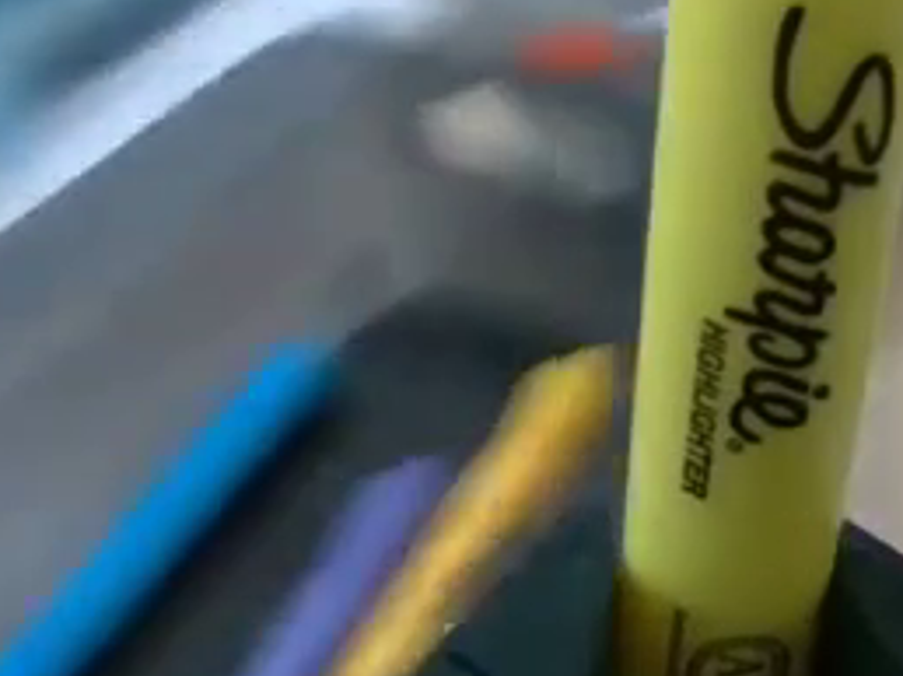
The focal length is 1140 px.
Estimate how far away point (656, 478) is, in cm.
8.3
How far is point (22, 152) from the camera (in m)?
0.416
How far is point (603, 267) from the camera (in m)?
0.313
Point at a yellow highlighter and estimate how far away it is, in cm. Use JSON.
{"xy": [792, 183], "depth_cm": 7.1}
